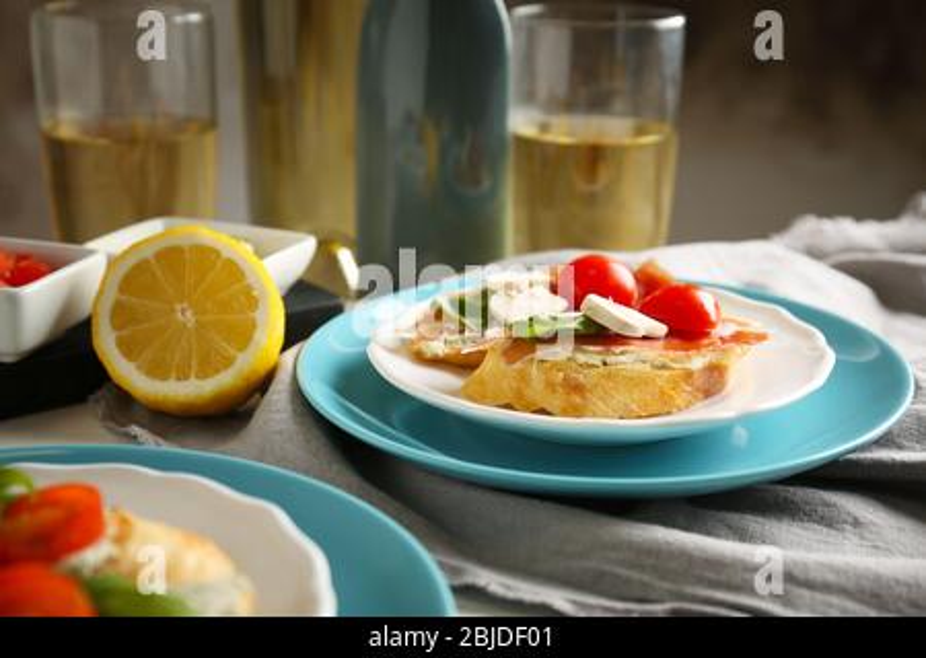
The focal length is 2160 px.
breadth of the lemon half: 7.6 cm.
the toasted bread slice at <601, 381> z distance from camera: 81.8 cm.
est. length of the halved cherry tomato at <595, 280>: 3.3 cm.
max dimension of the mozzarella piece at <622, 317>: 3.4 cm.
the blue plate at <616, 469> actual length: 22.4 cm.
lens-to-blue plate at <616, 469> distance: 81.0 cm.
